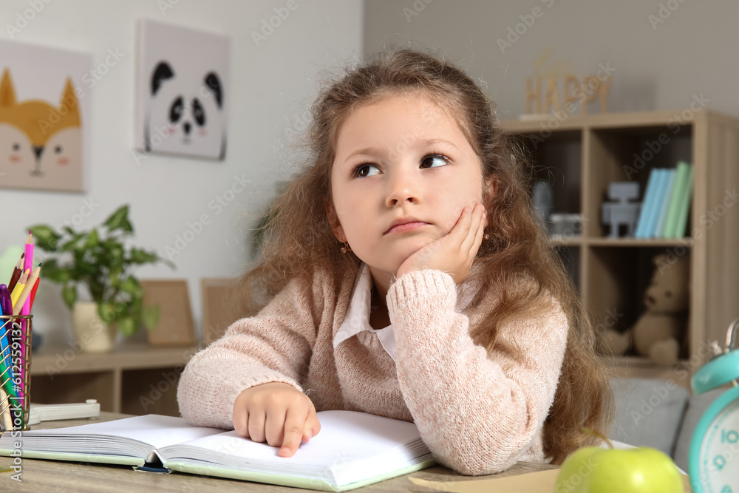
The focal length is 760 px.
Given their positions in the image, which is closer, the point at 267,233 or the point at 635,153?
the point at 267,233

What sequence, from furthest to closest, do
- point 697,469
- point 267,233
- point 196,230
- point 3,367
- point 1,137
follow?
point 196,230 > point 1,137 > point 267,233 > point 3,367 > point 697,469

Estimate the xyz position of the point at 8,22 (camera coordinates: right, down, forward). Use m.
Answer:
(-1.18, -0.73, 2.48)

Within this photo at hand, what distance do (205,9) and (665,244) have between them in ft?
6.39

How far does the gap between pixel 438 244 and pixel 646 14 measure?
236cm

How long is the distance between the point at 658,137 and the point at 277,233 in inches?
80.1

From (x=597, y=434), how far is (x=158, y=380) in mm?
2342

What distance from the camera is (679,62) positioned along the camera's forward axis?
8.99ft

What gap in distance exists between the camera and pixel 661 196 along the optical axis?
2.51 meters

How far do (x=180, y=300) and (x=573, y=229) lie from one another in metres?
1.46

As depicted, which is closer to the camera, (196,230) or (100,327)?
(100,327)

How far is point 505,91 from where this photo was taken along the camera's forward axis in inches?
124

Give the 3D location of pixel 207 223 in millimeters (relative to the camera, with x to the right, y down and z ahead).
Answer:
(-652, -92, 3053)

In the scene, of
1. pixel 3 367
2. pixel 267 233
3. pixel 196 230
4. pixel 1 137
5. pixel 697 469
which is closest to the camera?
pixel 697 469

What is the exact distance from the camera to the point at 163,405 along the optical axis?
8.93ft

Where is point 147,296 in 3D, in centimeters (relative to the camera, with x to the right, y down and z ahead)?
(-81, 18, 275)

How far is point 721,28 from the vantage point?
2635 mm

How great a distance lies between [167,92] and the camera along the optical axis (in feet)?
9.48

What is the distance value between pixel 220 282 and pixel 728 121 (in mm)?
1891

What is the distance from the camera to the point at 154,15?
2.86 metres

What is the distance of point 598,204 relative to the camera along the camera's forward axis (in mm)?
2688

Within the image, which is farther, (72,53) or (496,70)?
(496,70)

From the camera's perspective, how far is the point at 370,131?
34.9 inches
